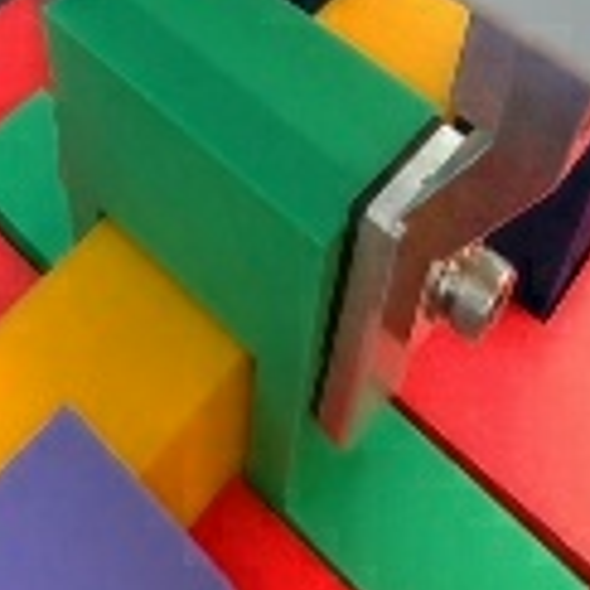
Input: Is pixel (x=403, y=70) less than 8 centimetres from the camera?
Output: No.
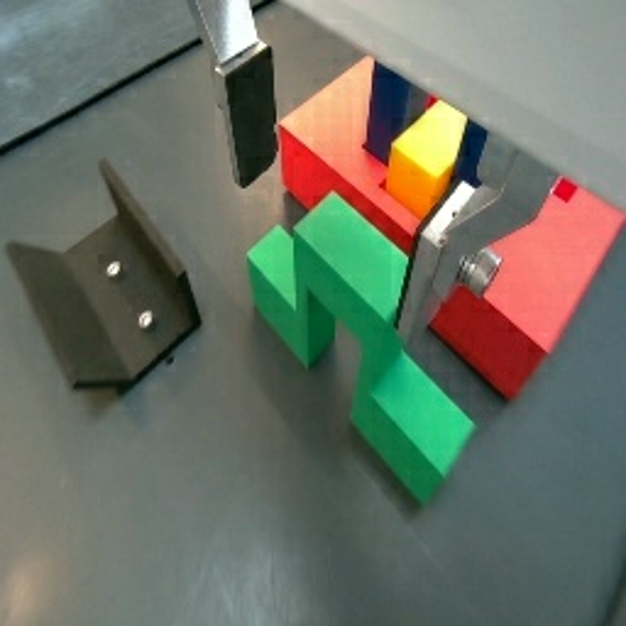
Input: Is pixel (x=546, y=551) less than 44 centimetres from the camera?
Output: Yes.
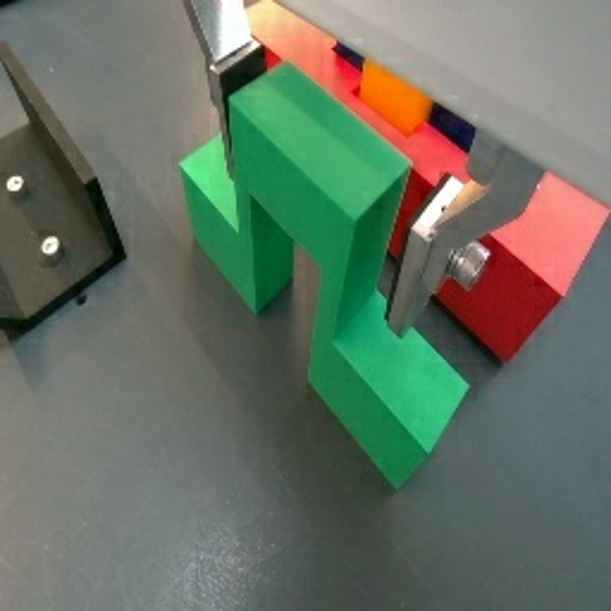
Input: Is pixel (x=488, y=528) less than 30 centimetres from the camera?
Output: Yes.
